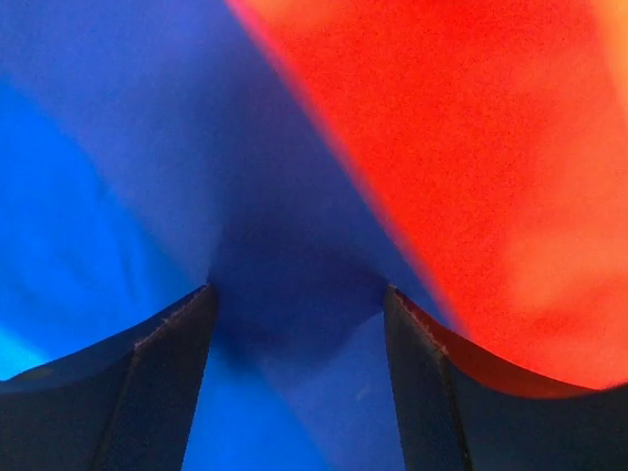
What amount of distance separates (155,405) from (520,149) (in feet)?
0.381

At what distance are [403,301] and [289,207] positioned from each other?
4.4cm

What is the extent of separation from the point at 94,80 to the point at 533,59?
11.8 centimetres

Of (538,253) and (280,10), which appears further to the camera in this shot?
(538,253)

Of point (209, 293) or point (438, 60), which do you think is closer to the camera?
point (438, 60)

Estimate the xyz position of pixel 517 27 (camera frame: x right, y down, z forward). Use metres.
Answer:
(0.052, -0.053, 0.109)

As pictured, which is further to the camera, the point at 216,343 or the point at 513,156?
the point at 216,343

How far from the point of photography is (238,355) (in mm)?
156

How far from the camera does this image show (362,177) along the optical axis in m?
0.128

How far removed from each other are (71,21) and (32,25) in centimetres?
1.1

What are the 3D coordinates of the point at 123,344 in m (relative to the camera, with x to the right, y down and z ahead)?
(-0.041, 0.023, 0.091)

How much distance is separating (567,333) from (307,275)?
0.308ft

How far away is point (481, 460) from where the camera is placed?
6.3cm

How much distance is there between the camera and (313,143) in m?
0.124

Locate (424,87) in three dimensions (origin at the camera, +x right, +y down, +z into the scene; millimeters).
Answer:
(30, -40, 116)

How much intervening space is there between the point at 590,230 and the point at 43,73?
0.167 meters

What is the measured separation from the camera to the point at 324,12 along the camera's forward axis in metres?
0.109

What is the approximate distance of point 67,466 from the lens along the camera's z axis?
0.062 meters

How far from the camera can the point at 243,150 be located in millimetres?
125

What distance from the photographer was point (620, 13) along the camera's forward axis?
10.7cm

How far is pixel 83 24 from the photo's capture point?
112mm
